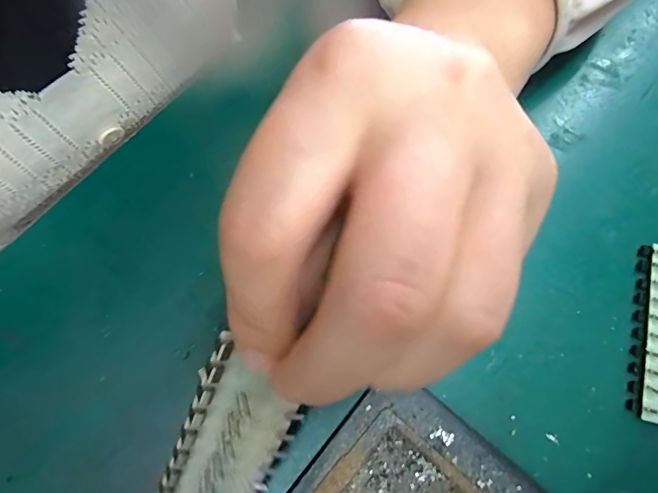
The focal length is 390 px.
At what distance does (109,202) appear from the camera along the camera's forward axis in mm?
202

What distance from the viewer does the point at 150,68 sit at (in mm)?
222

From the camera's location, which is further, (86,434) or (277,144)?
(86,434)

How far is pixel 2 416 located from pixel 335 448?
0.154 meters

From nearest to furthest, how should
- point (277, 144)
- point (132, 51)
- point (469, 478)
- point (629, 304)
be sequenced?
point (277, 144) → point (469, 478) → point (629, 304) → point (132, 51)

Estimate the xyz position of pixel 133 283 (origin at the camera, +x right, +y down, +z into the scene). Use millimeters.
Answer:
(-93, 18, 190)

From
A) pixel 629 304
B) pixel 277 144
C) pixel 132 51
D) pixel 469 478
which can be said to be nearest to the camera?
pixel 277 144

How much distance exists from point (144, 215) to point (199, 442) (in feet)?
0.412

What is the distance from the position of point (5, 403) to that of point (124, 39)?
0.610ft

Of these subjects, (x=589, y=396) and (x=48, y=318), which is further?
(x=48, y=318)

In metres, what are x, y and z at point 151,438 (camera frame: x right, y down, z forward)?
(-0.078, 0.085, 0.176)

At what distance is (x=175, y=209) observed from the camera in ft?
0.656

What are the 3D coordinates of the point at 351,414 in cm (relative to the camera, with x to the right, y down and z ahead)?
(1.0, 7.0, 16.1)

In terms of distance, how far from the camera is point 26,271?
193mm

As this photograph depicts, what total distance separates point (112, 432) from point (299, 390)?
0.130 metres

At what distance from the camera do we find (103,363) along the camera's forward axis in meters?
0.184

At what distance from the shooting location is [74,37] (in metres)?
0.193

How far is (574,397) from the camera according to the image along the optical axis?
0.166 meters

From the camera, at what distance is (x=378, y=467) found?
0.531 ft

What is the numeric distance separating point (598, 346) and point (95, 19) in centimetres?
28.5

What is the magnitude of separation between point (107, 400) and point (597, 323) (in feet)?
0.750

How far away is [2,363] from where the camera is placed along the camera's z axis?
189mm
